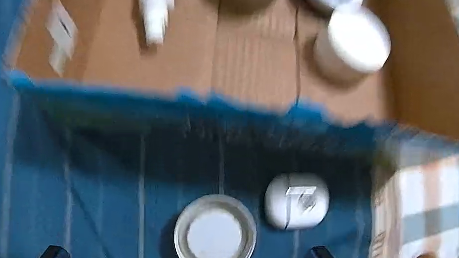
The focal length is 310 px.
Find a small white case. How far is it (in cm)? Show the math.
Location: (294, 199)
Endpoints: (296, 173), (296, 229)
Size in pixels = 229 - 173 = 56 px
True size ≈ 4.8 cm
Distance from the camera = focal length * true size / size in pixels = 310 * 4.8 / 56 = 26.6 cm
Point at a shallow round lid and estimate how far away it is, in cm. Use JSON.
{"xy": [215, 236], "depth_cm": 24.0}
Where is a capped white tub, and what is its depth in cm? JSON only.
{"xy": [353, 42], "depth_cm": 23.6}
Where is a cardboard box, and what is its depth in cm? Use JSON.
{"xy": [233, 62], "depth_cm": 27.4}
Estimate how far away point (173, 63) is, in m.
0.271
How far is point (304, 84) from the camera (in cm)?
27.3
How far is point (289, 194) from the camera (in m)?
0.247
